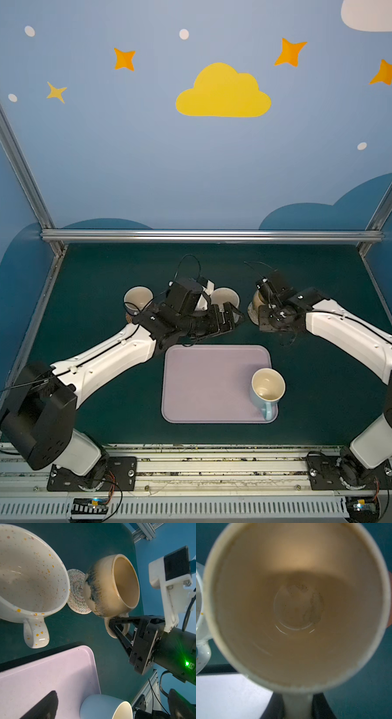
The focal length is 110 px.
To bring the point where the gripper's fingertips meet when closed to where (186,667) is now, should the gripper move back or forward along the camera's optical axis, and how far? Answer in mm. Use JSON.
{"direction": "forward", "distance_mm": 20}

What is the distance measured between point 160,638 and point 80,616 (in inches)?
8.14

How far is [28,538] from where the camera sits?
150 millimetres

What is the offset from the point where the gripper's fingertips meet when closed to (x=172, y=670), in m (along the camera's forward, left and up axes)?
(0.031, -0.080, 0.003)

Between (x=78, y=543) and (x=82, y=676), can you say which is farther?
(x=78, y=543)

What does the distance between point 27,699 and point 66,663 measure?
0.083m

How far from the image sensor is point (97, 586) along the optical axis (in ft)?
0.594

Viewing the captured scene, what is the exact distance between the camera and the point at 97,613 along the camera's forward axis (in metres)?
0.209

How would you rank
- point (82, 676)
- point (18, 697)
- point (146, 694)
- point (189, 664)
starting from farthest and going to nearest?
point (146, 694), point (82, 676), point (18, 697), point (189, 664)

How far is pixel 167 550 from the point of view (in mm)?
505

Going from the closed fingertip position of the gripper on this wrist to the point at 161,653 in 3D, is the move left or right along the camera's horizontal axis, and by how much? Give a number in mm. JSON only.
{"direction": "right", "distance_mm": 70}

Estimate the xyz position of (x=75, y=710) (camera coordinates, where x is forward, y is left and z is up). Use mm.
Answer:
(244, 51, -192)

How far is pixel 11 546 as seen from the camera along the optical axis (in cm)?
15.6

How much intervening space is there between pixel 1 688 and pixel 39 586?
164 millimetres

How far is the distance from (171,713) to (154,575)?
13.9 cm

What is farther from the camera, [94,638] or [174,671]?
[94,638]

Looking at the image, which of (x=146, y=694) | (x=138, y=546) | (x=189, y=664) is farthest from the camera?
(x=138, y=546)

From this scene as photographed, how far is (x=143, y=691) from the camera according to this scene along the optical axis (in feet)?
1.521

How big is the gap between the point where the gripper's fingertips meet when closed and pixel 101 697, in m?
0.189

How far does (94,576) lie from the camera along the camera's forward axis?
0.184 m

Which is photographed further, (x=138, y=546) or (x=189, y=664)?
(x=138, y=546)

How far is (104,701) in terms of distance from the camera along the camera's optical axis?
230mm

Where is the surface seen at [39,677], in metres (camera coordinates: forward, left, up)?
(0.211, 0.107, -0.097)

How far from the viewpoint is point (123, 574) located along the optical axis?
0.217 meters

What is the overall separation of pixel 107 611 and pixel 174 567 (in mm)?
111

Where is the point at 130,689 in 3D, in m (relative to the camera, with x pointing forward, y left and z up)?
(0.400, -0.129, -0.254)

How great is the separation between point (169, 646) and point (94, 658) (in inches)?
8.50
